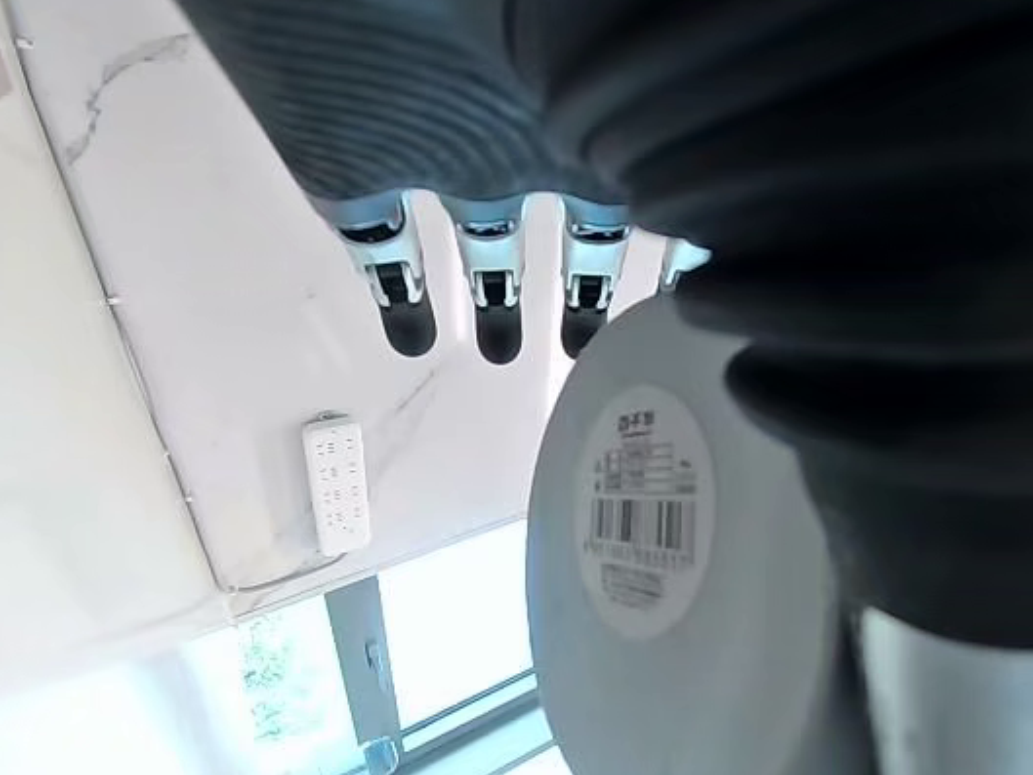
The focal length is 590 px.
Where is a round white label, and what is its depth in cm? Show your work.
Location: (643, 473)
Endpoints: (645, 385), (645, 637)
Size in the image = 637 − 385 = 252 px
Actual size ≈ 4.8 cm
Distance = focal length × actual size ÷ size in the image = 590 × 4.8 ÷ 252 = 11.2 cm
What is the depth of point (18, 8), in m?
0.446
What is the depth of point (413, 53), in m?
0.070
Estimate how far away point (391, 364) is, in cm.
77.5
